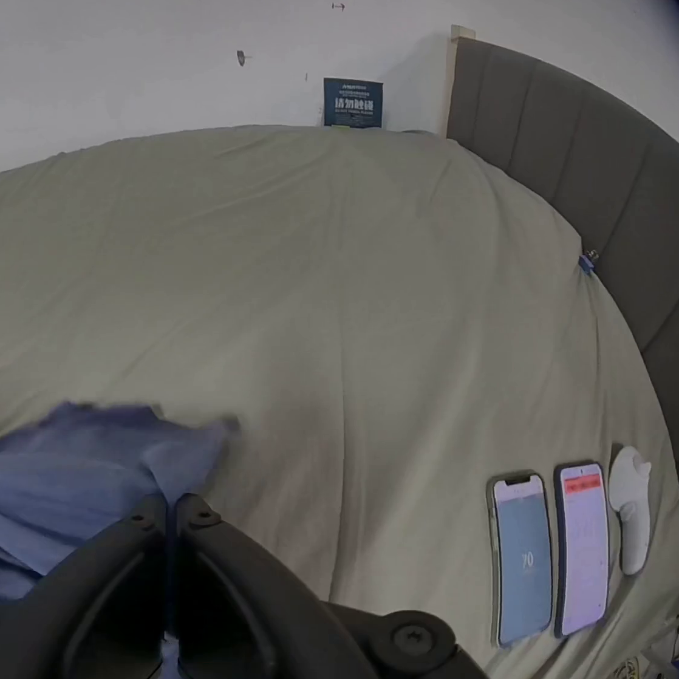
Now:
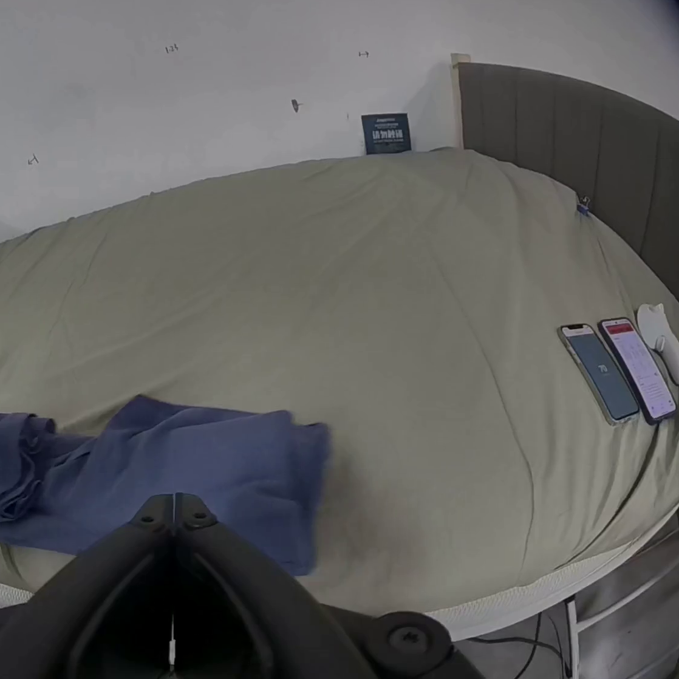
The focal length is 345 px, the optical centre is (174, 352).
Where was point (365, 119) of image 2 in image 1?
[329, 83]
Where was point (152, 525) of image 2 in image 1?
on the gripper
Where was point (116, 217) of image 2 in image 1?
[10, 187]
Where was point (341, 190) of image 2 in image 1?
[261, 176]
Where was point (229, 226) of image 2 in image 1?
[101, 221]
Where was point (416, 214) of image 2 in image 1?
[346, 231]
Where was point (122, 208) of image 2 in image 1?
[24, 172]
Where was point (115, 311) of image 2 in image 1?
out of view
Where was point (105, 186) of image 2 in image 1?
[18, 142]
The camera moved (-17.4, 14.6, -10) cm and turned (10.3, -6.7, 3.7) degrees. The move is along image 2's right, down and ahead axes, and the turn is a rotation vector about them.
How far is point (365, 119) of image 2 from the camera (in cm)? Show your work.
Same point in image 1: (329, 83)
Lens distortion: too large to triangulate
Estimated depth ≈ 86.2 cm
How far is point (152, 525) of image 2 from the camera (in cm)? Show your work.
Same point in image 1: it moves with the camera, so can't triangulate
Estimated depth ≈ 8.7 cm
